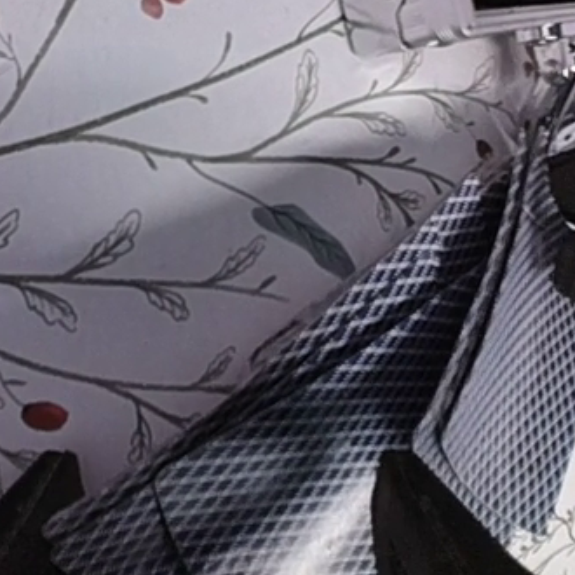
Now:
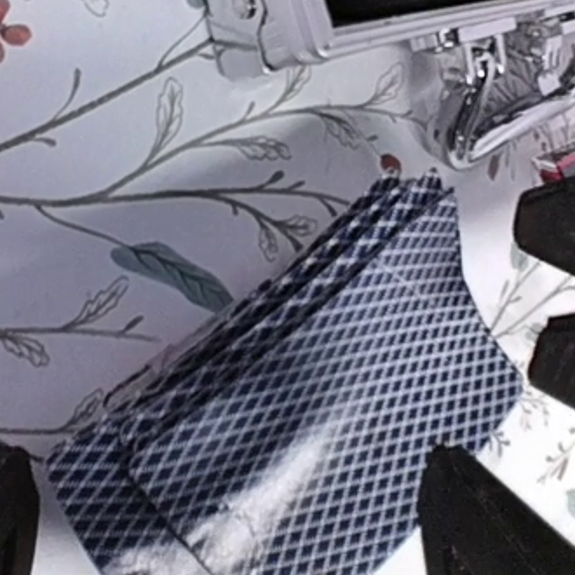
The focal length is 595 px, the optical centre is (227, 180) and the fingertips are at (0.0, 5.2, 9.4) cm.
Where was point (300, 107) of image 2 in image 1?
[413, 88]
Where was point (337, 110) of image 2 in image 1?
[442, 95]
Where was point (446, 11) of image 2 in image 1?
[553, 7]
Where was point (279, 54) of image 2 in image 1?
[418, 32]
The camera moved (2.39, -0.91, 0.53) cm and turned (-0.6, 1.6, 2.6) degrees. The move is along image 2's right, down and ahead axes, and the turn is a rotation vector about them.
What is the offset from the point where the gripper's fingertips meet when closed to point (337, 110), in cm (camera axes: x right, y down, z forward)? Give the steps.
In image 1: (442, 95)
Lens distortion: too large to triangulate
Estimated depth ≈ 14.2 cm
Right of the camera = (x − centre x) × depth ÷ focal length = (337 − 227) × 14.2 ÷ 595 = 2.6 cm
Down from the camera = (y − centre y) × depth ÷ focal length = (110 − 180) × 14.2 ÷ 595 = -1.7 cm
Offset = (right, down, depth) − fingertips = (2.6, -1.7, 14.2) − (0.0, 5.2, 9.4) = (2.6, -6.9, 4.8) cm
Would closing now pinch that exact spot? no
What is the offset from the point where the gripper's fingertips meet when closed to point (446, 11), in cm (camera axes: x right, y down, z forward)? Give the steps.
In image 1: (553, 7)
Lens distortion: too large to triangulate
Estimated depth ≈ 11.5 cm
Right of the camera ≈ 4.6 cm
Down from the camera ≈ -3.5 cm
Offset = (right, down, depth) − fingertips = (4.6, -3.5, 11.5) − (0.0, 5.2, 9.4) = (4.6, -8.7, 2.1) cm
Would closing now pinch that exact spot? no
